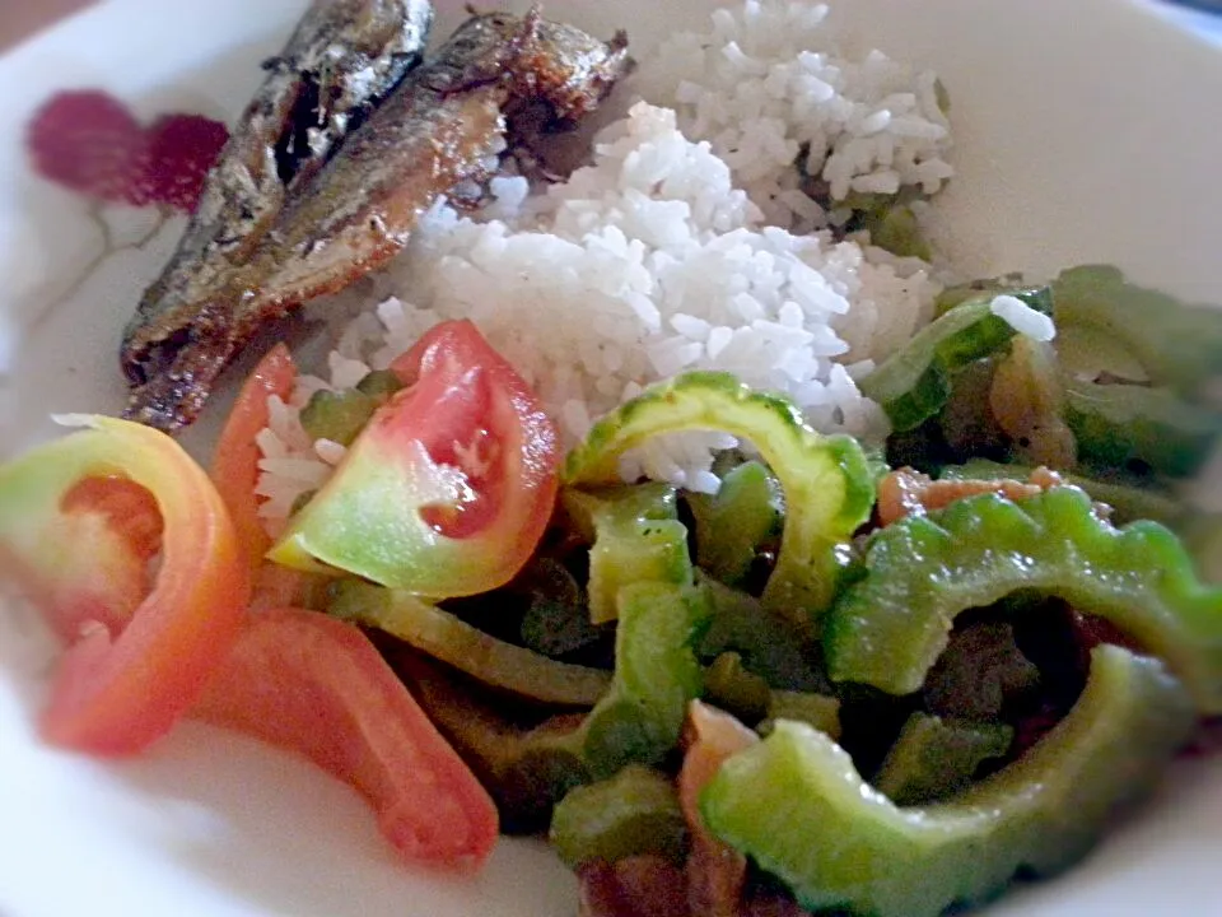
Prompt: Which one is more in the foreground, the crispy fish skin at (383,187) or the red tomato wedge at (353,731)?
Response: The red tomato wedge

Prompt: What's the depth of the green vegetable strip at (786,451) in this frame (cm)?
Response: Around 23.3 cm

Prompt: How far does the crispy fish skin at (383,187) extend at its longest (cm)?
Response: Around 10.0 cm

